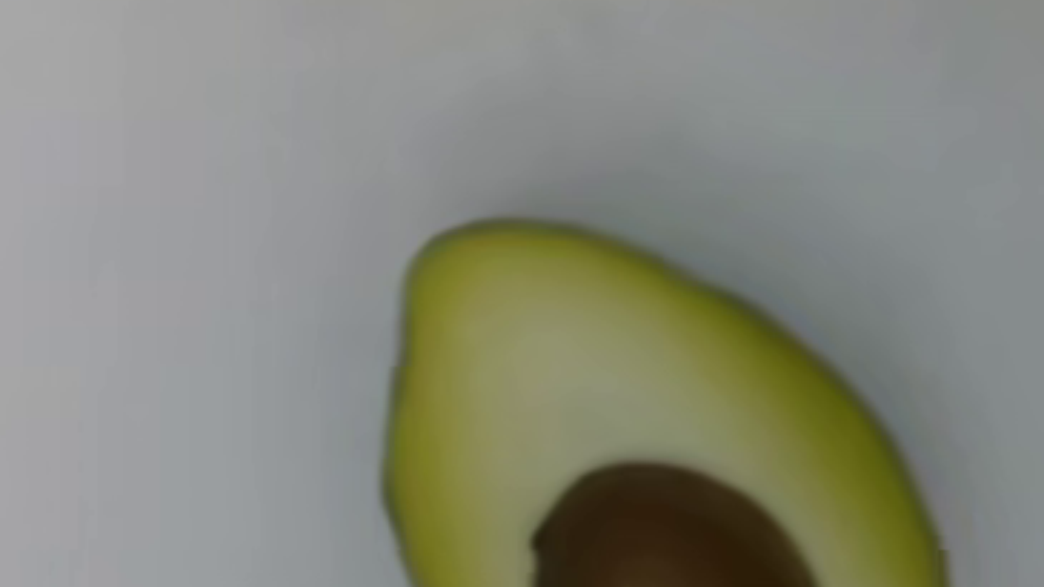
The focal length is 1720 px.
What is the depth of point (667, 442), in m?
0.203
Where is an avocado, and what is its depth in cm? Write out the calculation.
Position in the image: (670, 545)
Edge pixels: (392, 516), (946, 584)
Apparent span = sqrt((946 - 392)^2 + (584 - 516)^2) = 558 px
True span ≈ 6.8 cm
Depth = focal length * true span / apparent span = 1720 * 6.8 / 558 = 21.0 cm
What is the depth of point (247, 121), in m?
0.223
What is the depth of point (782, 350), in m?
0.209
